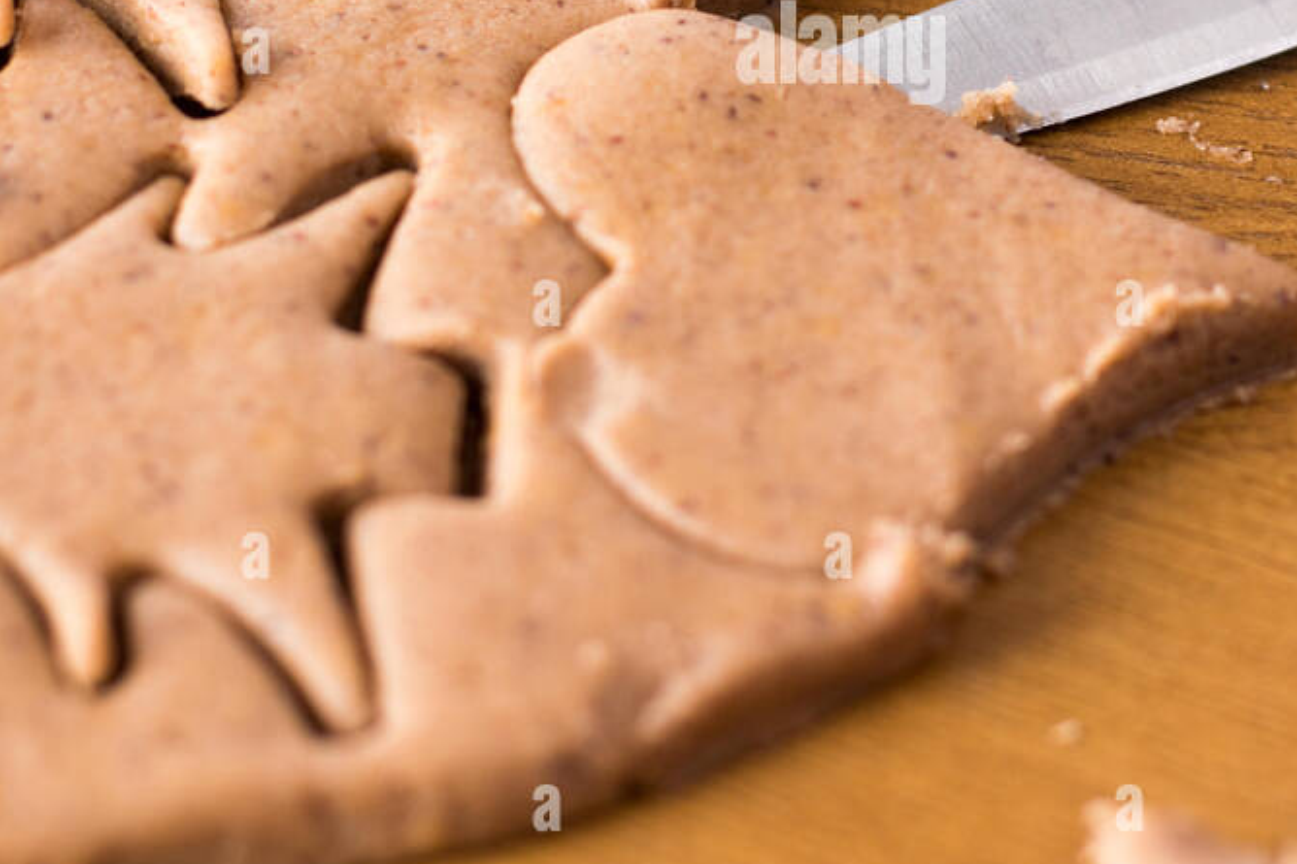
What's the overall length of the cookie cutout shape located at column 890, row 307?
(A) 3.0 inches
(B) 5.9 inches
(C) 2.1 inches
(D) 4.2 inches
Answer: (C) 2.1 inches
